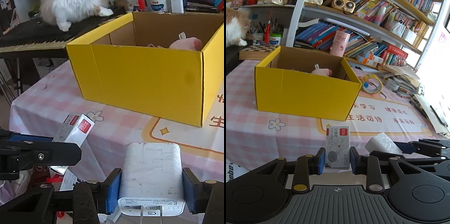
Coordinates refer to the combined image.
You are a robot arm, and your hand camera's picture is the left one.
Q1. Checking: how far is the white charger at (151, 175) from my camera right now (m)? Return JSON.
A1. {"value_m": 0.122}

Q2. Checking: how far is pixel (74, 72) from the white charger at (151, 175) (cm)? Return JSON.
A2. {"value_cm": 30.6}

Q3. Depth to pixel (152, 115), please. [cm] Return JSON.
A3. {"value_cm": 33.8}

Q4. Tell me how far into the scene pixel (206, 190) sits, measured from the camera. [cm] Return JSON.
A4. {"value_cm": 8.6}

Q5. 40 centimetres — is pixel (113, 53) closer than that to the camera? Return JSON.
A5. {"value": true}

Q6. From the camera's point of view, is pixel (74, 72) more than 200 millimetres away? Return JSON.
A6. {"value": true}

